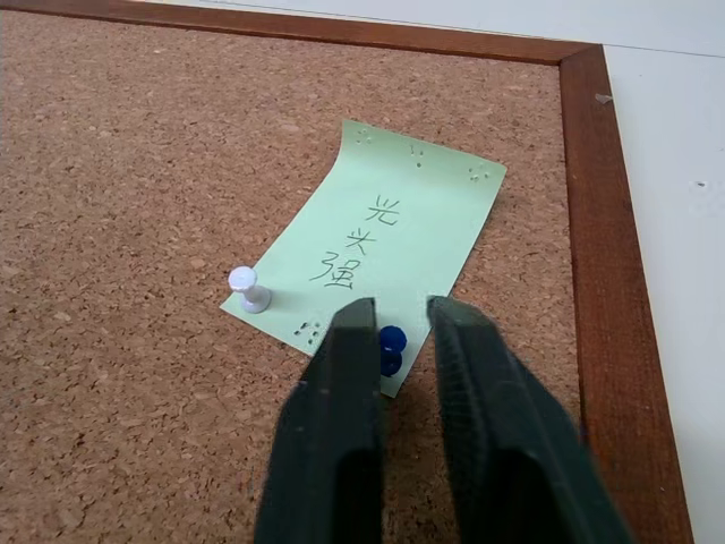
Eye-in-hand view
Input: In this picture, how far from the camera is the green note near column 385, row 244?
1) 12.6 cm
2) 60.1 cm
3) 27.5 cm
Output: 1
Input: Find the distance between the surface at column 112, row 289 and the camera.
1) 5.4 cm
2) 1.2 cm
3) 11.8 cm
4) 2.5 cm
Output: 3
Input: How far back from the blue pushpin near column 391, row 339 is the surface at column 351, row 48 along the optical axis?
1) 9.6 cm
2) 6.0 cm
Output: 1
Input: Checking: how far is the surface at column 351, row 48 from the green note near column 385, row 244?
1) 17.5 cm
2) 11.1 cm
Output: 2
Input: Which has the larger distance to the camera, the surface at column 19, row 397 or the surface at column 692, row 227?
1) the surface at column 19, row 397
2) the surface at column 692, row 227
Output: 2
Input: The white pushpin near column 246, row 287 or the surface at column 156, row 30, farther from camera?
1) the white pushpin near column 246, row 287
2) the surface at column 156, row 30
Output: 2
